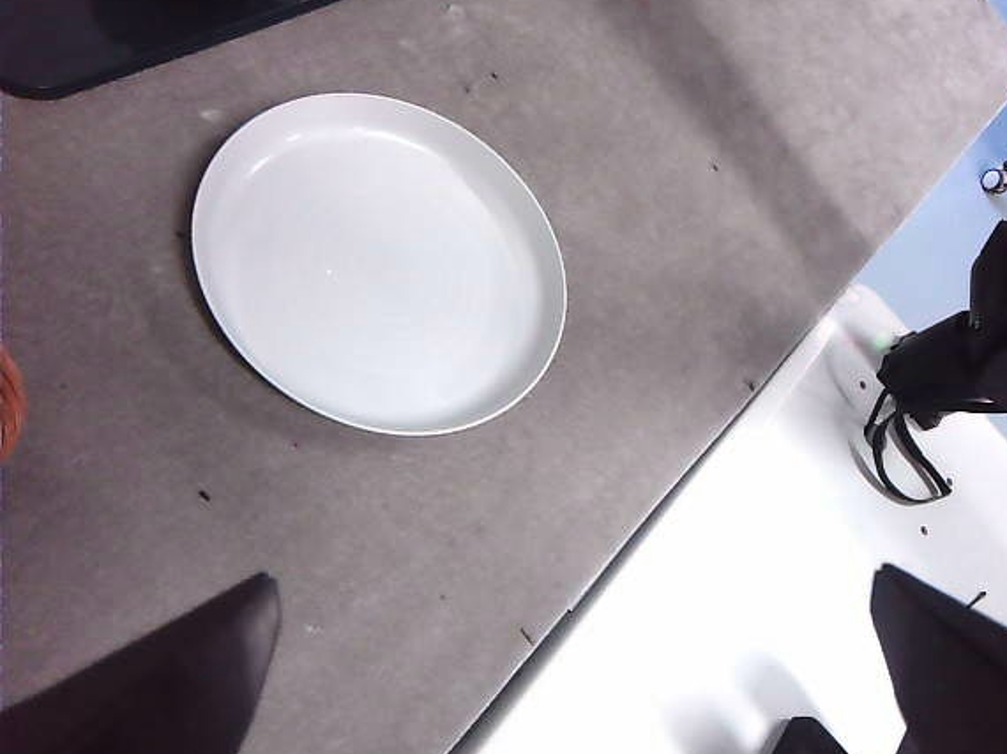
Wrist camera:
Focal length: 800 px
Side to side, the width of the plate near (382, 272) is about 0.189 meters.
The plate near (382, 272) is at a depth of 0.413 meters.
